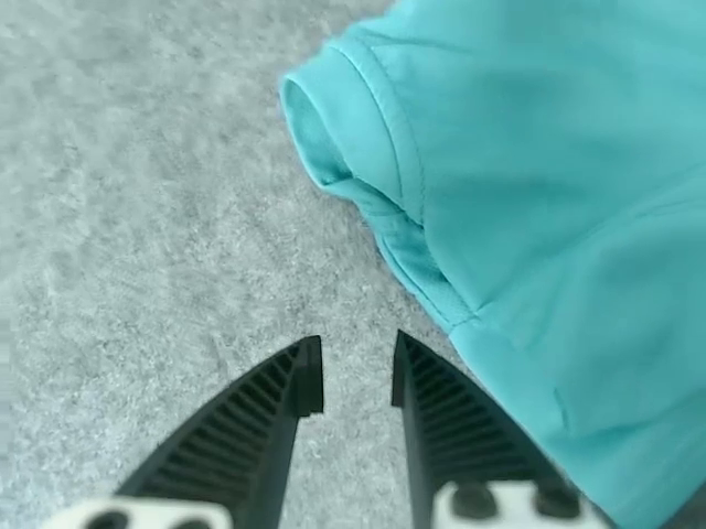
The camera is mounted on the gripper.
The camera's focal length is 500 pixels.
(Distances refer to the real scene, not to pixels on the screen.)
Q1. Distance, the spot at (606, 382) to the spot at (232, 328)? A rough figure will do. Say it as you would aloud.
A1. Fifteen centimetres

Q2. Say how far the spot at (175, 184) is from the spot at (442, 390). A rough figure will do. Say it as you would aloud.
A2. Sixteen centimetres

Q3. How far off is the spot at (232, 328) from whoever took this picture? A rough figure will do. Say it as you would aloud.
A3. Twenty-two centimetres

